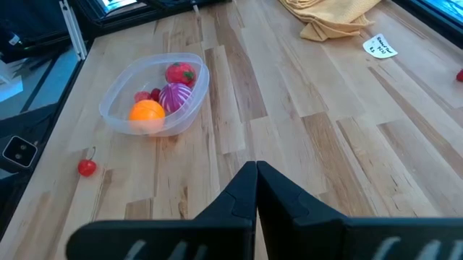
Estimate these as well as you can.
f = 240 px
Say the depth of the tupperware at (116,108). (in m) Digits only.
Answer: 0.42
For alignment with the tupperware at (116,108), what lateral step should the arm take? (in m)
Answer: left by 0.22
